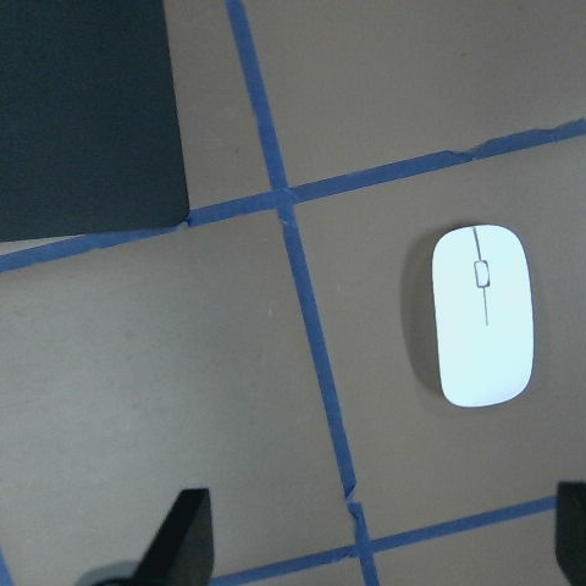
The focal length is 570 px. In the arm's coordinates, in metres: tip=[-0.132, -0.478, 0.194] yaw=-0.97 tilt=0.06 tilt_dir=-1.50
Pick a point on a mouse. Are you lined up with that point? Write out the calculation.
Mouse: pixel (482, 314)
Spot straight below the gripper: (343, 345)
Gap right in the image ~ 0.081 m
Gap up in the image ~ 0.021 m
Image right, in the arm's axes = (cos(yaw), sin(yaw)) = (cos(-0.97), sin(-0.97)) = (0.565, -0.825)
Image up, in the arm's axes = (-sin(yaw), cos(yaw)) = (0.825, 0.565)
Move = gap right * image right + gap up * image up = 0.081 * (0.565, -0.825) + 0.021 * (0.825, 0.565) = (0.063, -0.055) m
New position = tip + move = (-0.132, -0.478) + (0.063, -0.055) = (-0.069, -0.533) m
Length of the move = sqrt(0.063**2 + (-0.055)**2) = 0.084 m
Lined up (within 0.02 m)? 0.084 >= 0.02, so no
